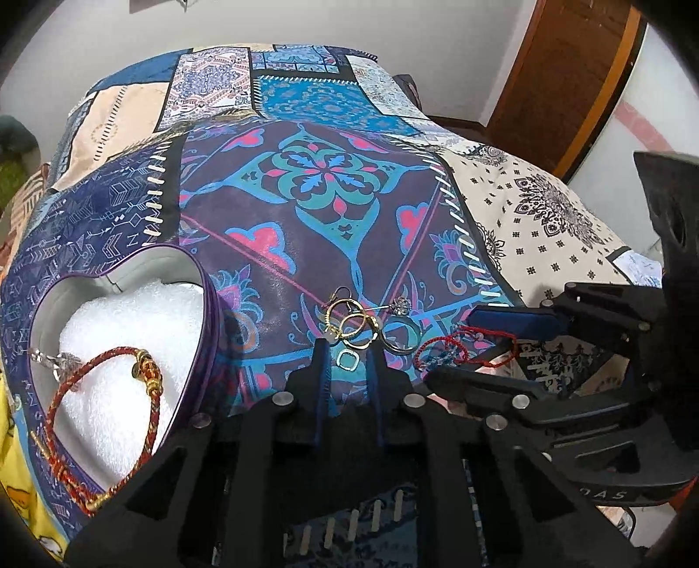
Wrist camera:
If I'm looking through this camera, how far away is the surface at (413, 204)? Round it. 0.17 m
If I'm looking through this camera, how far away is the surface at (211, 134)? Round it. 0.16 m
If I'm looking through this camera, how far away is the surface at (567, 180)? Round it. 0.82 m
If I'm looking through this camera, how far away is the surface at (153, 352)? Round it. 0.08 m
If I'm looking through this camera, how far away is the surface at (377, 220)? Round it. 0.15 m
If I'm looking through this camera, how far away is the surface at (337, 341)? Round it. 0.13 m
